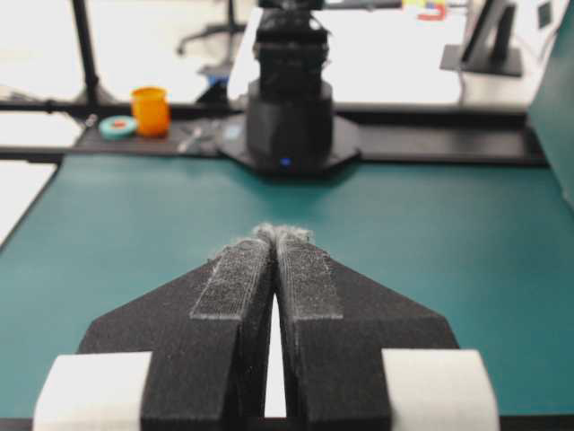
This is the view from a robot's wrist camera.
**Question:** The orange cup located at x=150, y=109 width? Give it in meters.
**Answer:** 0.053 meters

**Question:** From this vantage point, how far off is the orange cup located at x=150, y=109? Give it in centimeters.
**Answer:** 85.7 centimeters

